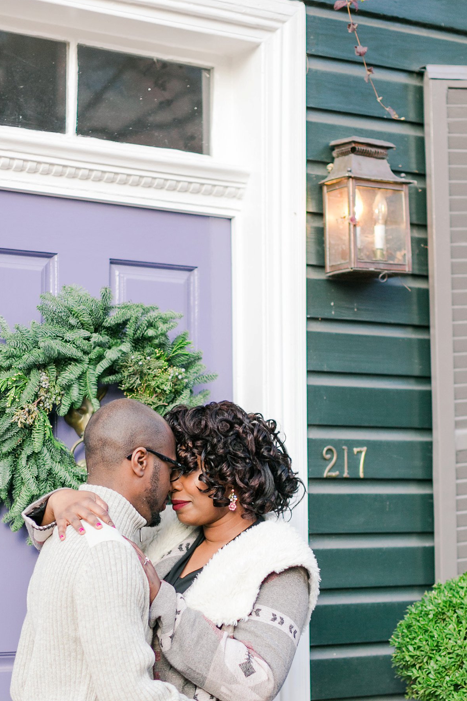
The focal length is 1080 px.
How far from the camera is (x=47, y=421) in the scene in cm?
253

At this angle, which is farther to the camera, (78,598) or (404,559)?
(404,559)

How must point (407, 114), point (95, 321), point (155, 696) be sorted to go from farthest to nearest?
point (407, 114) → point (95, 321) → point (155, 696)

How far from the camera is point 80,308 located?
2588 millimetres

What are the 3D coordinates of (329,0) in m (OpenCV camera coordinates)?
(0.27, -0.98, 3.10)

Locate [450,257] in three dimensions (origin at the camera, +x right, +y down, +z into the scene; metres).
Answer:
(0.62, -0.27, 3.11)

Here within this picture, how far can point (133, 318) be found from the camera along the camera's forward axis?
264cm

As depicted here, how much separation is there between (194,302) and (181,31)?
708mm

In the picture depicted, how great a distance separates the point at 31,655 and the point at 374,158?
164 cm

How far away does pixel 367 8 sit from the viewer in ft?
10.4

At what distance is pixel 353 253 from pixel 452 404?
53 cm

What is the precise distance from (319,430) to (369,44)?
1.12 m

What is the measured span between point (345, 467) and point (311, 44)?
3.86 feet

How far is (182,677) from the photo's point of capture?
209 centimetres

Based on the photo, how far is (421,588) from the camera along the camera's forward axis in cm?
301

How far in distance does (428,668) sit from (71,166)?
154 centimetres

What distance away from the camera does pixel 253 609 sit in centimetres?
213

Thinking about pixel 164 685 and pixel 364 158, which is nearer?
pixel 164 685

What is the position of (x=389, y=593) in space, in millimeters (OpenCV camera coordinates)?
(434, 676, 2963)

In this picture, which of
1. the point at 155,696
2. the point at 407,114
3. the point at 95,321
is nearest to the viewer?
the point at 155,696

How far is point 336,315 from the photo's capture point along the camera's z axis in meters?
3.00

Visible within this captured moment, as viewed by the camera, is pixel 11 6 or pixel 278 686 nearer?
pixel 278 686

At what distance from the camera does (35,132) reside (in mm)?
2731
